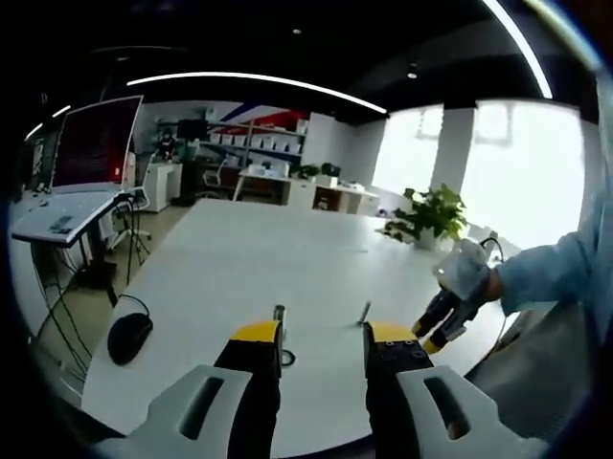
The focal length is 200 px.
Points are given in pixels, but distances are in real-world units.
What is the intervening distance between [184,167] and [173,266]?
3822 mm

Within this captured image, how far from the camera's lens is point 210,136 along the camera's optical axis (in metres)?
4.36

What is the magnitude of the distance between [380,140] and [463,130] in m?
2.38

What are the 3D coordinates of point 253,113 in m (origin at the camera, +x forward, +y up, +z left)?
(4.682, 3.337, 1.835)

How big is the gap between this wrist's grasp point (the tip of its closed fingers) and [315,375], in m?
0.20

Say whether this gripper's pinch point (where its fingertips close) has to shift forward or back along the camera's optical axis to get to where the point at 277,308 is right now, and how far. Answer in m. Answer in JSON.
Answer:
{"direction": "forward", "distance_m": 0.163}

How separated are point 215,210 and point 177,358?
787 mm

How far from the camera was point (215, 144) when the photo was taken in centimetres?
447.2

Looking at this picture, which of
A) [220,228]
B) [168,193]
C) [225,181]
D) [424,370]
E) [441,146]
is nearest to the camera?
[424,370]

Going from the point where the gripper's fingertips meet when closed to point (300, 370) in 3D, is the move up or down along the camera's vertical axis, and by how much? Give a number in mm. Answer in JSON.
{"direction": "down", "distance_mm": 154}

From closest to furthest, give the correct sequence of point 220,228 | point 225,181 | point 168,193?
point 220,228 < point 168,193 < point 225,181

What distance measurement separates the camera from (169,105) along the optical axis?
364.0cm

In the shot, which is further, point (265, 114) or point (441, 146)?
point (265, 114)

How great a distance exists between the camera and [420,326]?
0.29 m

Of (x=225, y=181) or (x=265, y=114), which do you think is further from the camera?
(x=265, y=114)

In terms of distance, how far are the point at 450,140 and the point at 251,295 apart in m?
3.38

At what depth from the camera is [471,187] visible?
6.996 feet

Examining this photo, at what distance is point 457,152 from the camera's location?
2318 mm

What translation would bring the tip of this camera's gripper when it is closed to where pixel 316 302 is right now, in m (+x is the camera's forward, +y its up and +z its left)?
(0.298, -0.099, 0.004)

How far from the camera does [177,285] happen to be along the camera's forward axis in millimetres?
348

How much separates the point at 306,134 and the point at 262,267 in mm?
5451

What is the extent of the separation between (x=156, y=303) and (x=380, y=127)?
5239 millimetres

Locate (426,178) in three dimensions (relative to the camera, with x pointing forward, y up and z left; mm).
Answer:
(3040, 950, -1835)

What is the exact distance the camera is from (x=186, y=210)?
2.95 meters

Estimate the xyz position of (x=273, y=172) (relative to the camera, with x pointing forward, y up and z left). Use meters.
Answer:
(3.192, 1.012, 0.763)

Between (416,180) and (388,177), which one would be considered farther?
(388,177)

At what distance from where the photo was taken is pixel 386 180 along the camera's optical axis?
408.1cm
